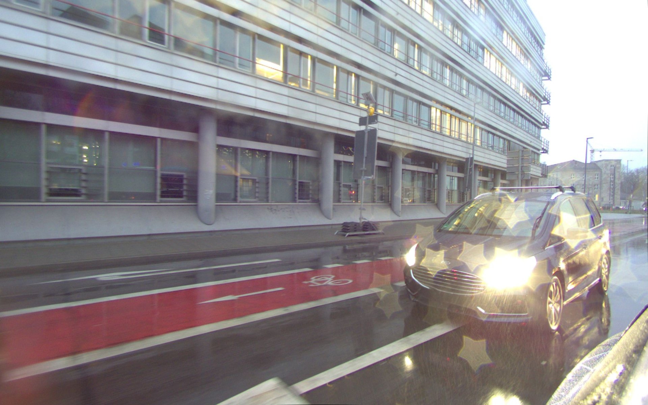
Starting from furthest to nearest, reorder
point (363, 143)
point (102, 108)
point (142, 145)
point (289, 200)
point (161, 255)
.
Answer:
point (289, 200)
point (363, 143)
point (142, 145)
point (102, 108)
point (161, 255)

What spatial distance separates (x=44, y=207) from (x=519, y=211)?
12.0 m

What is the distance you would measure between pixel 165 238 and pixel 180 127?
3.95 metres

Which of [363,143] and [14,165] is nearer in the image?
[14,165]

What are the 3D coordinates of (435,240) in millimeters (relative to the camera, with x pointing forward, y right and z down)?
(4661, 1618, 558)

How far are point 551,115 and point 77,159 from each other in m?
53.7

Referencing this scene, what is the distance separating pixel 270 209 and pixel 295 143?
334 cm

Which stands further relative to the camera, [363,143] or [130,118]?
[363,143]

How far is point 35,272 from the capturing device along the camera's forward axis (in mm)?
6693

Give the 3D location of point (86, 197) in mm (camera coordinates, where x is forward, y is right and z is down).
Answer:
(10214, -7103, -27)

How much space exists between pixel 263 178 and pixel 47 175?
23.7 feet

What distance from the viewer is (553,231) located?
4.41 metres

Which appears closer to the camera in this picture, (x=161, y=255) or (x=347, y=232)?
(x=161, y=255)

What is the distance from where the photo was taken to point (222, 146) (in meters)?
13.1

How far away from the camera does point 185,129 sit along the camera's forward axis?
12088 mm

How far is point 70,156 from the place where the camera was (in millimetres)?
10094

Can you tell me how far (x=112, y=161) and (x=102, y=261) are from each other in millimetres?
4422

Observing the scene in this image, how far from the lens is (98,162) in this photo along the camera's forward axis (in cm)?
1047

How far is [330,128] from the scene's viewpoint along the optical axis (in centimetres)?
1524

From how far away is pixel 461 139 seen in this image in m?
24.5

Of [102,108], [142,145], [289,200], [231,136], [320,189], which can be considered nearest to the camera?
[102,108]

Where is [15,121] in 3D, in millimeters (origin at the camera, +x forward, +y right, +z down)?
(9165, -8314, -2037)

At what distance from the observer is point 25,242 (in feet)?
28.3
